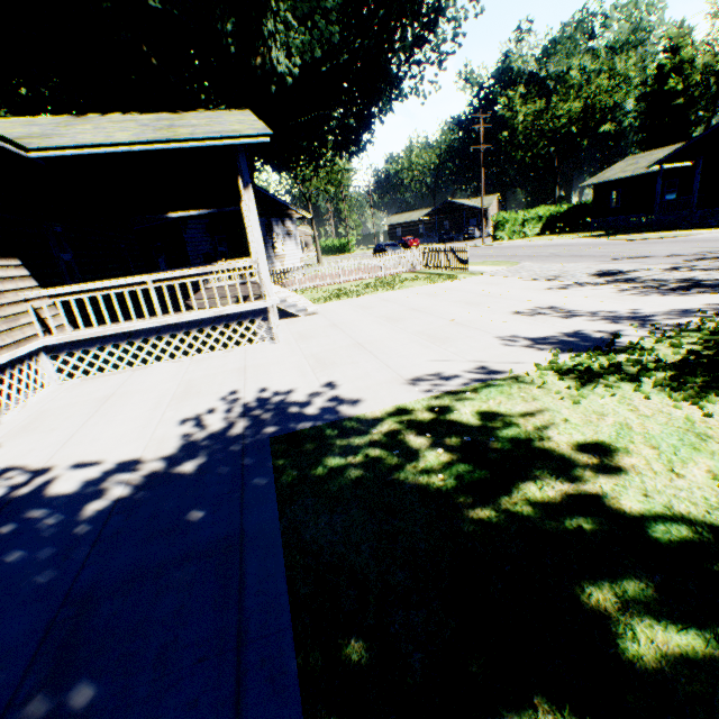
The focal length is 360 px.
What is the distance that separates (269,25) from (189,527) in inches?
542

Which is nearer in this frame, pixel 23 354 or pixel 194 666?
pixel 194 666

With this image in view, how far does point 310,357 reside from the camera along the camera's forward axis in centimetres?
754

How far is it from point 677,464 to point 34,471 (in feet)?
22.9

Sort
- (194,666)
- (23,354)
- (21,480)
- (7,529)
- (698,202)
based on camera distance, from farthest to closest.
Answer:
(698,202), (23,354), (21,480), (7,529), (194,666)

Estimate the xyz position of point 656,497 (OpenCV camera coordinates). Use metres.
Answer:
(2.32, 1.07, 2.80)

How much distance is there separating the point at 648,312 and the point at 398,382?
578 cm

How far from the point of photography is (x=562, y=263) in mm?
15938

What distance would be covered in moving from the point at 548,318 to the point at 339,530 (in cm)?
708

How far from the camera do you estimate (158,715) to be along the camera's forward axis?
6.13ft

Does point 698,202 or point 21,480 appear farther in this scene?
point 698,202

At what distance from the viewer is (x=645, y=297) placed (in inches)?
340

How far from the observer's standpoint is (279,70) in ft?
39.6

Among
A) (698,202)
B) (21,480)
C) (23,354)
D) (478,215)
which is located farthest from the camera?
(478,215)

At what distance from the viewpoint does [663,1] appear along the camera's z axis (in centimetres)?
5628

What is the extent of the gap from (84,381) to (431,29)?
671 inches

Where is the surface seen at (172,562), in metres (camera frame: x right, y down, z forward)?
(-1.47, 1.59, 2.82)

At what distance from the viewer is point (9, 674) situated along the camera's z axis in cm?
216

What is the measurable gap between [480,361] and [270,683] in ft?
16.8

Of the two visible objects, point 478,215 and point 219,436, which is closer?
point 219,436

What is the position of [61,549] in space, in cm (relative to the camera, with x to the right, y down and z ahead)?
(-258, 165, 311)

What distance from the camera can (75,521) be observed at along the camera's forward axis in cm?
345

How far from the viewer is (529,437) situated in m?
3.78
